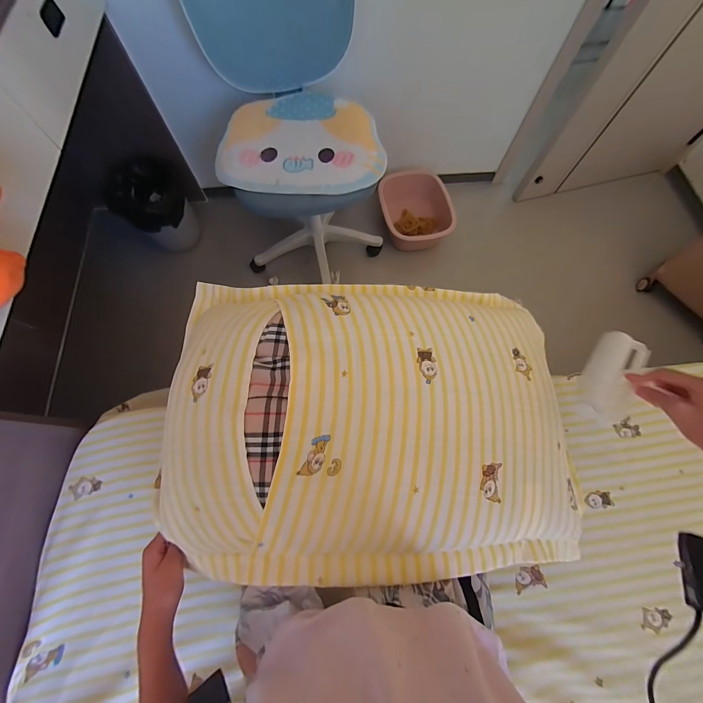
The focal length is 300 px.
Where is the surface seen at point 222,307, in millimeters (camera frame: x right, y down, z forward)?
(-231, -80, 534)

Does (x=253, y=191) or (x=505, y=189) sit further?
(x=505, y=189)

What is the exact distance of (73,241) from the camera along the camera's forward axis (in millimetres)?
1094

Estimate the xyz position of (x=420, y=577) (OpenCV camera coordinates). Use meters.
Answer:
(0.086, 0.284, 0.374)

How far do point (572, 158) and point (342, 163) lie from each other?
105.6 centimetres

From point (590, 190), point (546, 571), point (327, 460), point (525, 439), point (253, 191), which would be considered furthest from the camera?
point (590, 190)

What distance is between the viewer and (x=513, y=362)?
47.4cm

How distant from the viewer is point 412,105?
124.4 centimetres

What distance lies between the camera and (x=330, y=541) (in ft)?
1.18

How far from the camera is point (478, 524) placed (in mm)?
385

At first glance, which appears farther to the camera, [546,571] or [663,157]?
[663,157]

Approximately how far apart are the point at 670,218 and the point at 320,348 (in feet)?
7.00

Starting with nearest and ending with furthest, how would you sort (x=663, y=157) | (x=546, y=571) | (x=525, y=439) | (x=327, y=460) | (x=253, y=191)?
(x=327, y=460), (x=525, y=439), (x=546, y=571), (x=253, y=191), (x=663, y=157)

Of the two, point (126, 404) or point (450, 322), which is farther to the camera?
point (126, 404)

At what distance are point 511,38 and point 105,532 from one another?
1.78m

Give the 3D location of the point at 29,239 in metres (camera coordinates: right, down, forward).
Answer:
(-0.564, -0.196, 0.523)

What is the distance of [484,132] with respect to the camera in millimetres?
1256

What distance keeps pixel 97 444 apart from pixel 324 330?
492 millimetres

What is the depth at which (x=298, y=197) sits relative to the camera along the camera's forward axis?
80.4 centimetres

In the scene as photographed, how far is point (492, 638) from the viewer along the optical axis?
1.132ft

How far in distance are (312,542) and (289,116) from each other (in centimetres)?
104.2

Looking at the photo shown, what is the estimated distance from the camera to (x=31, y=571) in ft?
1.53

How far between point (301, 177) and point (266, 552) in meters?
0.83
